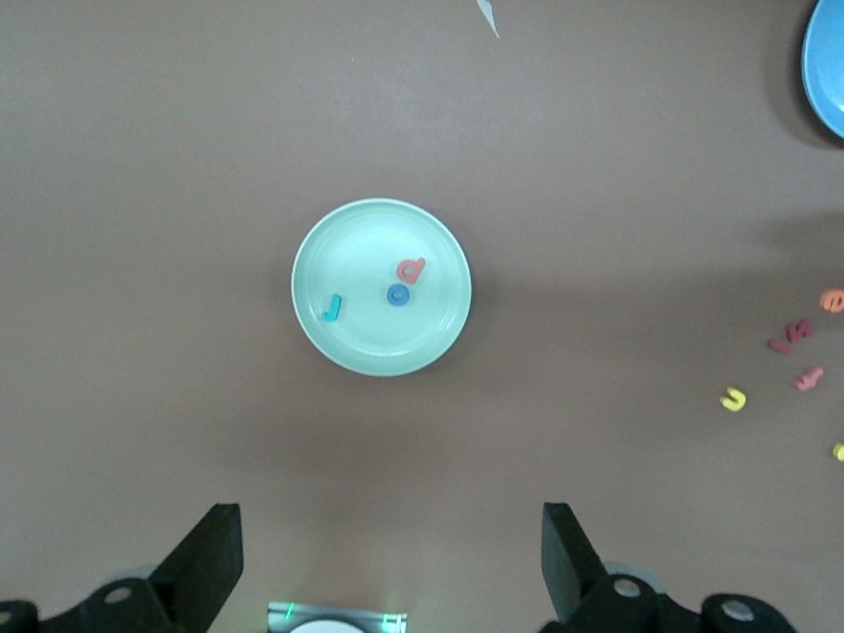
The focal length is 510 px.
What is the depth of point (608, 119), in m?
0.54
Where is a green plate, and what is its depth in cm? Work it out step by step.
Pixel: (400, 317)
Edges: (292, 287), (470, 287)
Span in pixels = 470 − 292 = 178 px
Real span ≈ 19.5 cm
Distance from the camera = focal length × real span / span in pixels = 510 × 19.5 / 178 = 55.9 cm
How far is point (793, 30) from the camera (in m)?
0.51
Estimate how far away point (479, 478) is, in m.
0.65
